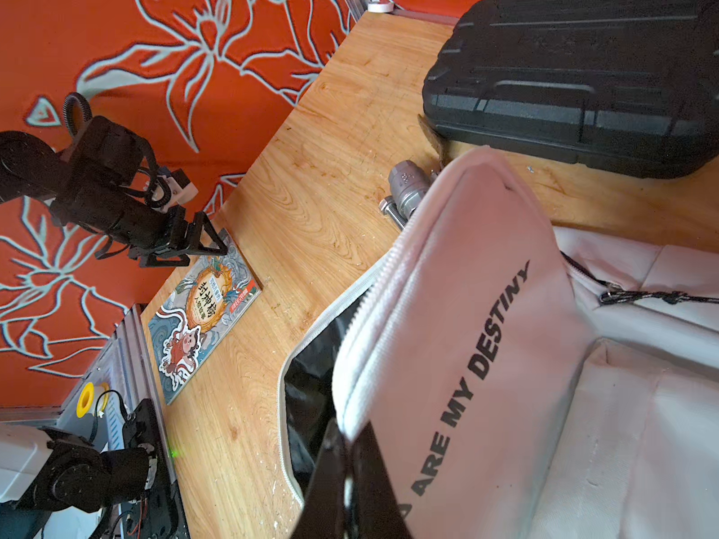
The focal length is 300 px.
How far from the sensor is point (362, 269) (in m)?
0.379

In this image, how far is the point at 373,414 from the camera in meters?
0.086

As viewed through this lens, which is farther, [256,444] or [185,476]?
[185,476]

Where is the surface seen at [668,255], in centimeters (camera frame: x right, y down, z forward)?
(22.4, -1.0, 22.6)

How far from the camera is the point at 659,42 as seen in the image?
9.03 inches

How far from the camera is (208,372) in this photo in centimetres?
45.7

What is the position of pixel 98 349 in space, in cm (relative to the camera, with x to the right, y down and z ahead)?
(-56.3, 16.0, 63.8)

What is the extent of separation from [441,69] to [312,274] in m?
0.275

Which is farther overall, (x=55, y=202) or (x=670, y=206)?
(x=55, y=202)

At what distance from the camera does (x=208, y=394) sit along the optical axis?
0.443 meters

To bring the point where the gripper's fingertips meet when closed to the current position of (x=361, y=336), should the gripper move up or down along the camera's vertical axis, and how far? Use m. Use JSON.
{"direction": "up", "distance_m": 0.029}

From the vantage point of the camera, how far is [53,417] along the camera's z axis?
0.639 metres

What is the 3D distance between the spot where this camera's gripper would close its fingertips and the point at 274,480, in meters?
0.326

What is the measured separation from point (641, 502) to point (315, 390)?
0.791 feet

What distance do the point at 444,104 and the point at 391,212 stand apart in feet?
0.394

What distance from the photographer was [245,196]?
547mm

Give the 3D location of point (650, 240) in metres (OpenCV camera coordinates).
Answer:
(0.237, -0.022, 0.253)

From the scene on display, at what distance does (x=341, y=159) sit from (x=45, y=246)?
0.511m

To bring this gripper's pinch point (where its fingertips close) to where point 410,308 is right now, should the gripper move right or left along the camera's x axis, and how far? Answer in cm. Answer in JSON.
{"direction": "right", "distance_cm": 2.0}

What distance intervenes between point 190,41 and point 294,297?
0.411 metres

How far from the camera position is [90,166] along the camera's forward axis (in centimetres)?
36.5

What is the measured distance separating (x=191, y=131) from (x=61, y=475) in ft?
1.608

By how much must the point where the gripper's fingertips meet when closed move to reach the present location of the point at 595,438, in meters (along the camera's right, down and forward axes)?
(0.158, 0.056, 0.111)

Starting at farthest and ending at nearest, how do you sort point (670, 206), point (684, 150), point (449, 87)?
point (449, 87)
point (670, 206)
point (684, 150)

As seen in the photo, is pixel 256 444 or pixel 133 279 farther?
pixel 133 279

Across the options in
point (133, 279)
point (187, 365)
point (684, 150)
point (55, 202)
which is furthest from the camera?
point (133, 279)

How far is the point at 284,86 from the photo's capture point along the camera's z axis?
57.8 cm
